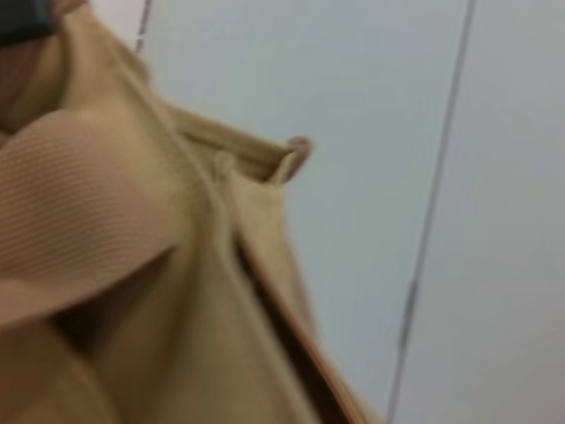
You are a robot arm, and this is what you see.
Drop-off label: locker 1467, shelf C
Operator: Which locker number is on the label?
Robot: Locker 1467
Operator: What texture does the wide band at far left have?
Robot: Fine ribbed lines
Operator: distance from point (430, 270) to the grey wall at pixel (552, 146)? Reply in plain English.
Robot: Between point (430, 270) and the grey wall at pixel (552, 146), the distance is 12.2 cm.
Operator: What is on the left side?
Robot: It is a tan fabric item that looks like a bag.
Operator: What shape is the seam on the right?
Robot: A long, straight line
